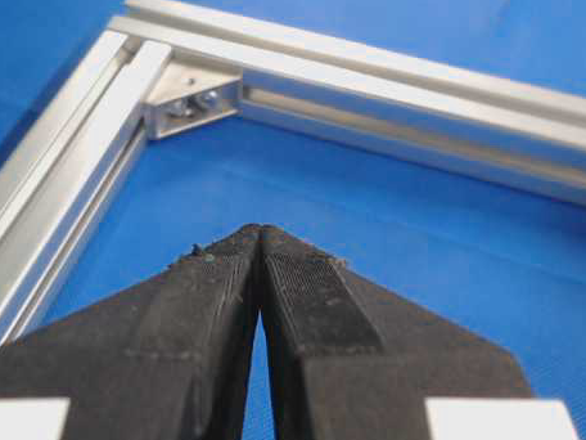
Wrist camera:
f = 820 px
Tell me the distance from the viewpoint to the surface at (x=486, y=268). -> about 29.5 centimetres
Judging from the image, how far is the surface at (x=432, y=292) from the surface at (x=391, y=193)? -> about 4.7 centimetres
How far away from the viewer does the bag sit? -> I can't find the bag in this picture.
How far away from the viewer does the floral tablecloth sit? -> This photo doesn't show any floral tablecloth.
